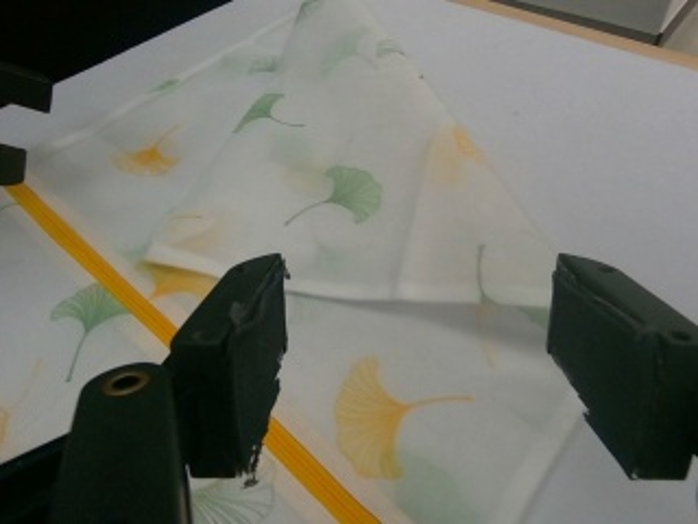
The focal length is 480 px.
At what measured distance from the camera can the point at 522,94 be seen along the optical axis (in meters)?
0.356

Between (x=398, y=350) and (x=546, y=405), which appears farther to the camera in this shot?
(x=398, y=350)

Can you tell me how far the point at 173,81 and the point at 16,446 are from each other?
307 millimetres

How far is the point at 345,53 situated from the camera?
1.267 ft

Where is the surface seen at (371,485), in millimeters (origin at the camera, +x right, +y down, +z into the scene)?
(10, 92, 195)

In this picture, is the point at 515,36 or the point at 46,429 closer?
the point at 46,429

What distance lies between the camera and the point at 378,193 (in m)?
0.299

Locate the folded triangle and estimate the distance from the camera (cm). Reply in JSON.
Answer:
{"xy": [376, 186], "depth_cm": 30.3}

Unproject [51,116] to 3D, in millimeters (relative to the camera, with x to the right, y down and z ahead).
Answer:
(-242, -118, 400)

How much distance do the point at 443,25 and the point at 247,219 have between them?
0.923 feet

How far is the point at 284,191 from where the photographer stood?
31.4 centimetres

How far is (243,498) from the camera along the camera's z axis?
19.9 centimetres

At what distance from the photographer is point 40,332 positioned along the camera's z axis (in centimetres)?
26.5

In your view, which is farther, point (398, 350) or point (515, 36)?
point (515, 36)

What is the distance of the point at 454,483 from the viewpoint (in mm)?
191

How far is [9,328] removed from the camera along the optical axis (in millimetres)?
270

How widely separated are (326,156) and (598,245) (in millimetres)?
184

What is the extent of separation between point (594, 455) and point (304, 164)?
242 mm
